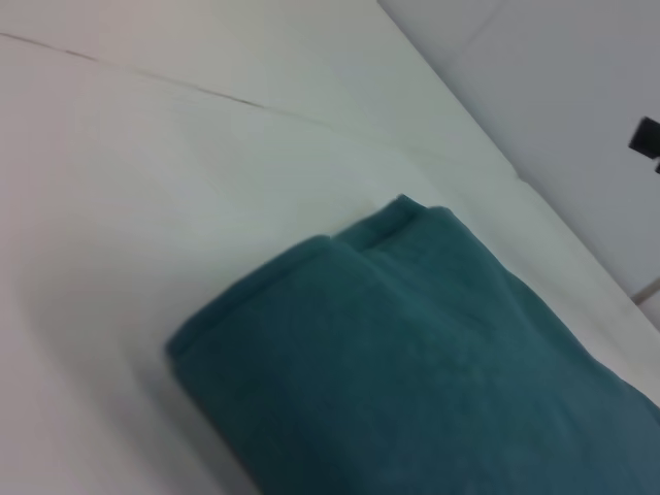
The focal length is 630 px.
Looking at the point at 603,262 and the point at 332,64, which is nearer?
the point at 332,64

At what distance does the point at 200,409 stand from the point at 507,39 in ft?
2.325

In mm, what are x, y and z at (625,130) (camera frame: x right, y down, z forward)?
(329, -132, 690)

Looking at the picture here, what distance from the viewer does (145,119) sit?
0.316 metres

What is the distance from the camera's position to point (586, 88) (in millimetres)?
719

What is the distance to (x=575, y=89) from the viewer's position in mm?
727

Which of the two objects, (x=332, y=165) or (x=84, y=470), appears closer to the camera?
(x=84, y=470)

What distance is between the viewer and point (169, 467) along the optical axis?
19.0 centimetres

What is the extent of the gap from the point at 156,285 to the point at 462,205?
1.181 ft

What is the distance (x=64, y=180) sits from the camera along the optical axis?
0.814 feet

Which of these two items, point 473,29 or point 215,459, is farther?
point 473,29

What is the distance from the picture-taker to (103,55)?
33.2 cm

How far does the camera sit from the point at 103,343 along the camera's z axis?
20.7 centimetres

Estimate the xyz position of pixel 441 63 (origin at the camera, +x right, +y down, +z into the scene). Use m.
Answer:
(0.159, -0.253, 0.849)

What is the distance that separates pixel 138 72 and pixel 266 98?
10.7 centimetres

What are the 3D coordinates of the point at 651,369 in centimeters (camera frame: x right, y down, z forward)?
(29.2, 10.5, 56.5)

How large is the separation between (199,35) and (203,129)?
0.116 meters

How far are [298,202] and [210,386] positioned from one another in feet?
0.576

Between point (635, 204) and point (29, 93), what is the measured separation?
0.619 metres

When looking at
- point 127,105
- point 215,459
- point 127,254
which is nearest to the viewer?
point 215,459

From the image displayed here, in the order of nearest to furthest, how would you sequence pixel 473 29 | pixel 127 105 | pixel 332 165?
pixel 127 105 < pixel 332 165 < pixel 473 29

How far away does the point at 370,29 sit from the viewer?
30.57 inches

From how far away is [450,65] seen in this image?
84.0 centimetres
